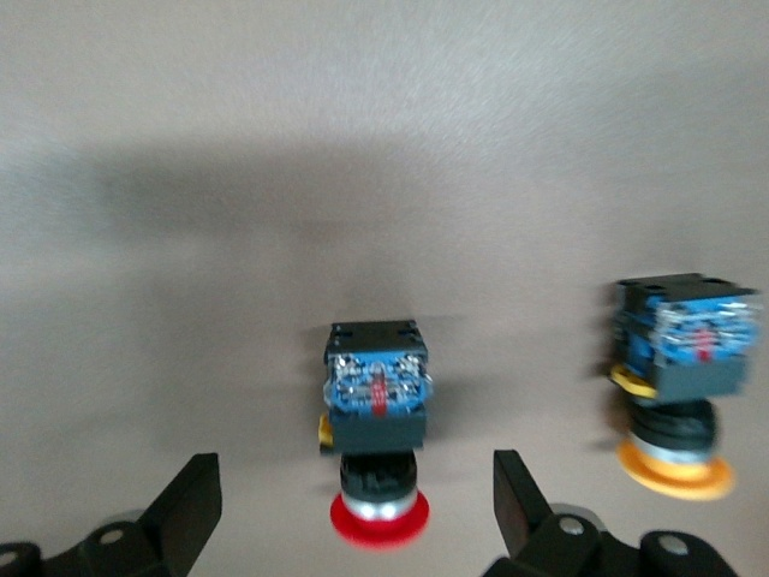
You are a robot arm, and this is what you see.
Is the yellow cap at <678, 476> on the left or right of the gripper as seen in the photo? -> Going by the photo, right.
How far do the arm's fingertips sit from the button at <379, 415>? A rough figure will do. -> About 2cm straight-line.
